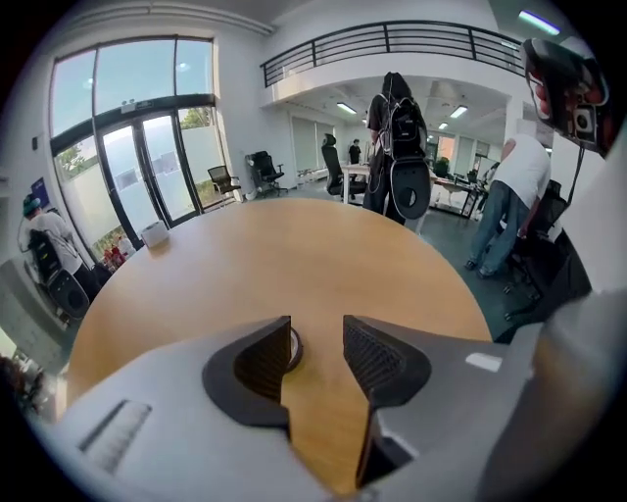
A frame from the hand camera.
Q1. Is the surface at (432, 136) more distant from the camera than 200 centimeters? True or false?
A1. True.

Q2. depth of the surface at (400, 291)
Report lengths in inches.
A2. Approx. 9 inches.

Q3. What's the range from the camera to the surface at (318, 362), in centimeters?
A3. Approx. 15 centimeters.

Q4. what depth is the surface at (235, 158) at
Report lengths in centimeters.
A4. Approx. 288 centimeters.

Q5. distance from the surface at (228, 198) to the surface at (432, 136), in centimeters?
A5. Approx. 877 centimeters.

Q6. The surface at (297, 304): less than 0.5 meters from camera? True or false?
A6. True.

